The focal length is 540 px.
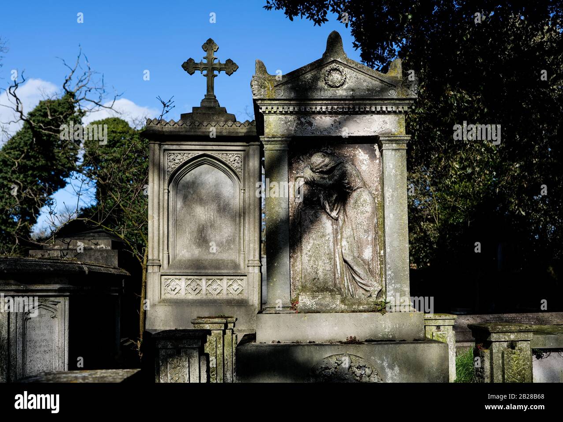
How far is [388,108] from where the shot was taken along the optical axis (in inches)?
251

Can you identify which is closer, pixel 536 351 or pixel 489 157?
pixel 536 351

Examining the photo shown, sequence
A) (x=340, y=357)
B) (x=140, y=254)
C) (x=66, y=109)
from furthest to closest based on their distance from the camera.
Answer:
(x=66, y=109) → (x=140, y=254) → (x=340, y=357)

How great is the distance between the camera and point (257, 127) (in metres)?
7.76

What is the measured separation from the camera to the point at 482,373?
557 cm

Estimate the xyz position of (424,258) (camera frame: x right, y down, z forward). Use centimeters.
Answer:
(500, 166, 1883)

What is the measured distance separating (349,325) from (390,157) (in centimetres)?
203

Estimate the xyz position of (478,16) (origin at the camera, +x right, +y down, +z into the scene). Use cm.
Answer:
(382, -377, 1044)

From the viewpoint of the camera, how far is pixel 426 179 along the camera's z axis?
1833 centimetres

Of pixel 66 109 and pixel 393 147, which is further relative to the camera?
pixel 66 109

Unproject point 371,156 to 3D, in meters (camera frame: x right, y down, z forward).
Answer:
(1.11, -0.67, 6.63)

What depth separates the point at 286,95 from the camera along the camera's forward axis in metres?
6.30

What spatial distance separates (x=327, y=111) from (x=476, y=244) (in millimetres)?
11494

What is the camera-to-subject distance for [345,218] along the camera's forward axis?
21.2 ft

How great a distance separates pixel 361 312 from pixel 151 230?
16.2 feet

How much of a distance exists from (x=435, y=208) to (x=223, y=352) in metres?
12.9

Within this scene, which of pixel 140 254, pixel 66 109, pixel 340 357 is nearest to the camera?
pixel 340 357

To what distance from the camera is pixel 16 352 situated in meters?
7.01

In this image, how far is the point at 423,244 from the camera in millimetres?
18894

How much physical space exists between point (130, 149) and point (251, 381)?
8.06 m

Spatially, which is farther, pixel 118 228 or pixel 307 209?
pixel 118 228

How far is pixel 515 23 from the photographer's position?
10.6 metres

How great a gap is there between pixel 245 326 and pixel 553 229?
429 inches
